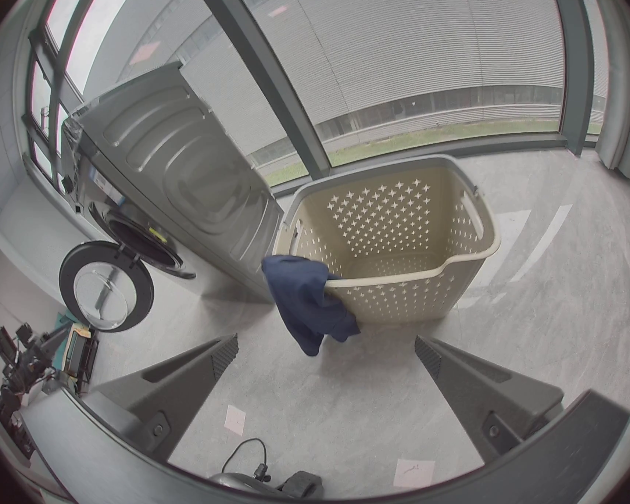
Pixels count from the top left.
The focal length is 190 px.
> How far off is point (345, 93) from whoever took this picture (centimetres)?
~68.7cm.
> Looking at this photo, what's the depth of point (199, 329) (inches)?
~33.3in.
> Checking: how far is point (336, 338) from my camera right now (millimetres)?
~490mm.
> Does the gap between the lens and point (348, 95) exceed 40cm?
Yes.
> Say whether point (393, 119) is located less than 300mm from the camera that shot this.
No.
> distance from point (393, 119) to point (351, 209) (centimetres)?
~64.4cm.
